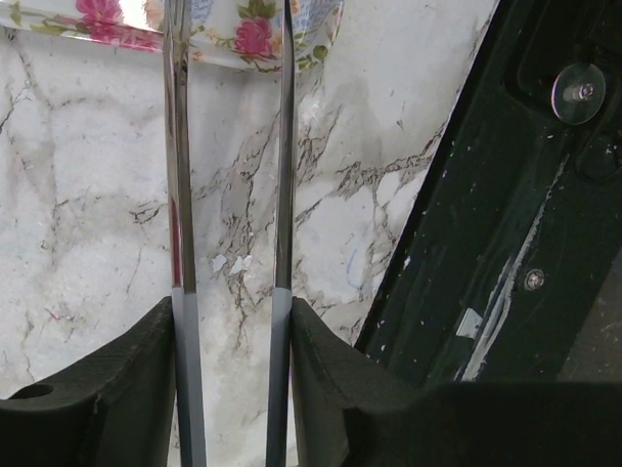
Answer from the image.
The approach-axis offset between the TCP and the floral tray at (234, 25) is 4.4in.
